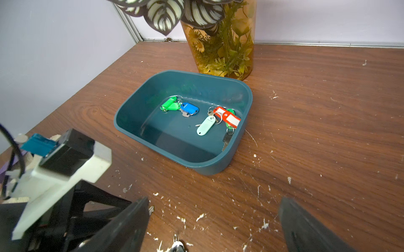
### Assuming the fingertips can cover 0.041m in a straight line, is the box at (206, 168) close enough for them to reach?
no

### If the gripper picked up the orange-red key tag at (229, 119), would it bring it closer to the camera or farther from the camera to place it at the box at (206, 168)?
closer

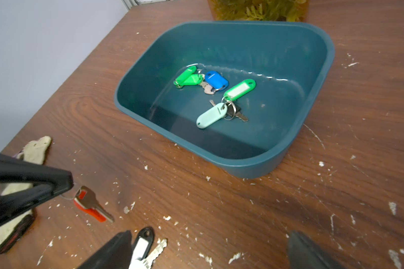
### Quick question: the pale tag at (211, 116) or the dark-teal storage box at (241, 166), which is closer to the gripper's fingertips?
the dark-teal storage box

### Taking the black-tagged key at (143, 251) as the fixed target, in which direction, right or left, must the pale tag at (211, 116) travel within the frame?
left

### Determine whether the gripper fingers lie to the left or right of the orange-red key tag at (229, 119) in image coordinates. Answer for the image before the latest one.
left

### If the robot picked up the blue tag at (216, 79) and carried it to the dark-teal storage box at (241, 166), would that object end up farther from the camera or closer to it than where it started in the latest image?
closer

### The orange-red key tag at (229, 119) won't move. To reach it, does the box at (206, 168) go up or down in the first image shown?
up

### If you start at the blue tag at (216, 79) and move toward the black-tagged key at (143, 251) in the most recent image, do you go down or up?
down

